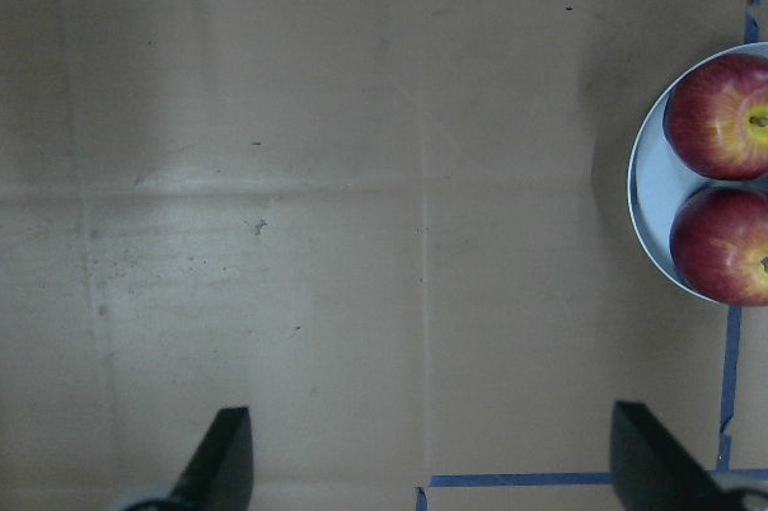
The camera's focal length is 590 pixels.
Input: If the apple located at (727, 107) slid sideways at a constant speed, which way, right or left, would get it out of the photo sooner?
a. left
b. right
Output: b. right
Input: To push the apple off the farther of the photo's left and right edges, which side of it do I poke, left or right?
a. left
b. right
Output: b. right
